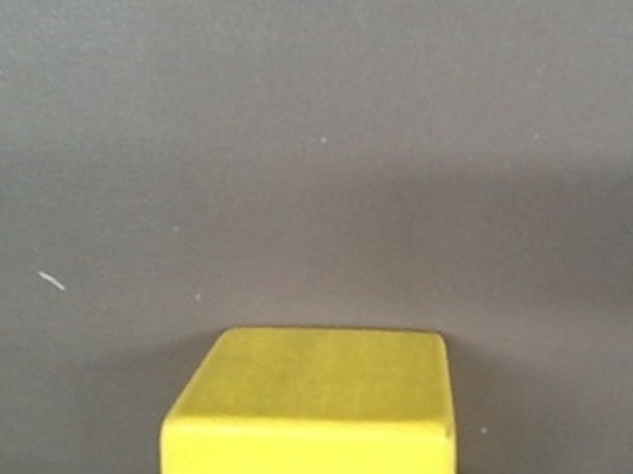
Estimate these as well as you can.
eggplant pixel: Eggplant not found.
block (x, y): [310, 470]
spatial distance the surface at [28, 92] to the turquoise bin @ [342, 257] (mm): No turquoise bin in view.
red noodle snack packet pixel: Not in frame.
